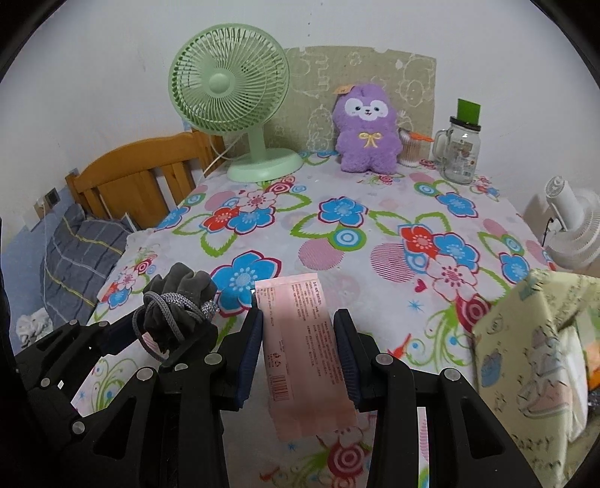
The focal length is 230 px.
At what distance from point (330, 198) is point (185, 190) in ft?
1.72

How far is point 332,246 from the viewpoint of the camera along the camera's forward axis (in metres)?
0.28

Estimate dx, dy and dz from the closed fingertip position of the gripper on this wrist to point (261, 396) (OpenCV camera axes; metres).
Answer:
(-0.030, 0.075, 0.030)

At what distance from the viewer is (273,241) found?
0.978 ft

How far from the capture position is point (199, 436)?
43 millimetres

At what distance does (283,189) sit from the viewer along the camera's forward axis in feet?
1.32

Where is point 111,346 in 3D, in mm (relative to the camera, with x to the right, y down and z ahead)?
(-114, 55, 99)

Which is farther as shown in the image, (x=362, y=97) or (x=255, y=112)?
(x=362, y=97)

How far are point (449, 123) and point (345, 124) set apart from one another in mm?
295

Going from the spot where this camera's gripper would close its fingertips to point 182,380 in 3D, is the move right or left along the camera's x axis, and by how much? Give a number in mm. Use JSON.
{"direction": "left", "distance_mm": 43}

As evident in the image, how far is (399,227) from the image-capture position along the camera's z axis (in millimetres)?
296

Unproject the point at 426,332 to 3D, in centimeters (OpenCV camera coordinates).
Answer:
(12.0, 7.0, 18.3)

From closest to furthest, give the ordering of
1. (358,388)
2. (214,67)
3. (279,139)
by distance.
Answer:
(358,388), (214,67), (279,139)

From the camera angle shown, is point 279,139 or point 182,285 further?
point 279,139

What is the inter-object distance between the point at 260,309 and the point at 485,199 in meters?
0.48

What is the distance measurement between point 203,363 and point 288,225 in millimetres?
261

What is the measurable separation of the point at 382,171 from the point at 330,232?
223 mm

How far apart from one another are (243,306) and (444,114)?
611 millimetres

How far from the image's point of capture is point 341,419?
0.09m

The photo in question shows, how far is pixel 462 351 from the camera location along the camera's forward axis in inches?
6.30

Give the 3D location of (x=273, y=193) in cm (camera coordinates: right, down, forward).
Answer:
(-4.3, -11.2, 39.7)

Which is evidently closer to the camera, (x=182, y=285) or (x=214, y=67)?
(x=182, y=285)

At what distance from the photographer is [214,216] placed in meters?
0.36

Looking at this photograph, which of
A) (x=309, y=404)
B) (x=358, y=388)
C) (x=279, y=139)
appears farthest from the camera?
(x=279, y=139)

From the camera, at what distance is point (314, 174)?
0.44 meters

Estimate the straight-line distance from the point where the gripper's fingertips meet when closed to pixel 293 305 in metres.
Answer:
0.01

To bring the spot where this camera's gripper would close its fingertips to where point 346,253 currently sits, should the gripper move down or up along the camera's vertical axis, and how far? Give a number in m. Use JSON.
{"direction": "up", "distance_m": 0.041}
